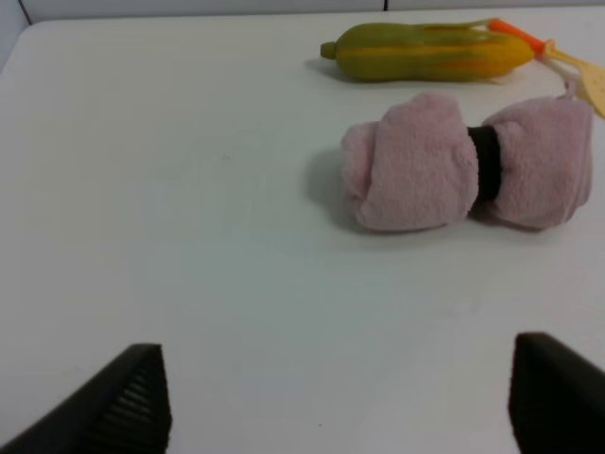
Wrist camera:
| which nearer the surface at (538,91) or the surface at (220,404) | the surface at (220,404) |
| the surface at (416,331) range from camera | 41.7 cm |
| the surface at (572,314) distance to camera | 42.8 cm |
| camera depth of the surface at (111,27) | 66.0 cm |
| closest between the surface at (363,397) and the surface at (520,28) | the surface at (363,397) |
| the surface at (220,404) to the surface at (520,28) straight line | 53.4 cm |
